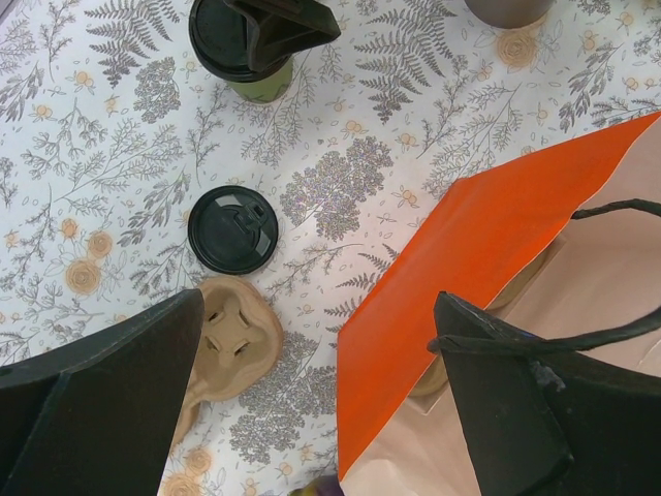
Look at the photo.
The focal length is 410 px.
Q: how much further does the gripper need to advance to be level with the black lid at column 242, row 38
[A] 38.4 centimeters
[B] 24.9 centimeters
A: B
Q: Would you say the black lid at column 242, row 38 is left or right of the gripper?
[A] right
[B] left
A: B
